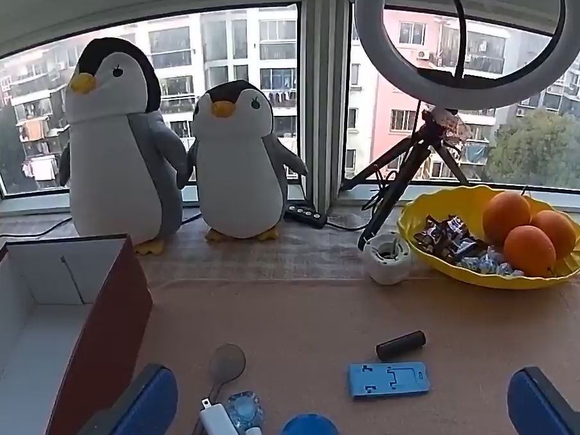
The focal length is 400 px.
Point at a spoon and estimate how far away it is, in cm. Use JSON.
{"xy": [226, 360], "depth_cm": 38.0}
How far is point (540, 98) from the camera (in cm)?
57.8
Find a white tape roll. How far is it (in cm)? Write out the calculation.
Location: (387, 252)
Edge pixels: (380, 234), (396, 282)
Span in the image = √((396 − 380)² + (282 − 234)²) = 51 px
Actual span ≈ 6.2 cm
Distance from the camera = focal length × actual span / span in the image = 400 × 6.2 / 51 = 48.6 cm
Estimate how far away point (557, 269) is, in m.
0.488
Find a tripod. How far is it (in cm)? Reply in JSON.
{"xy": [426, 139], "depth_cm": 50.1}
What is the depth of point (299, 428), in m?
0.317
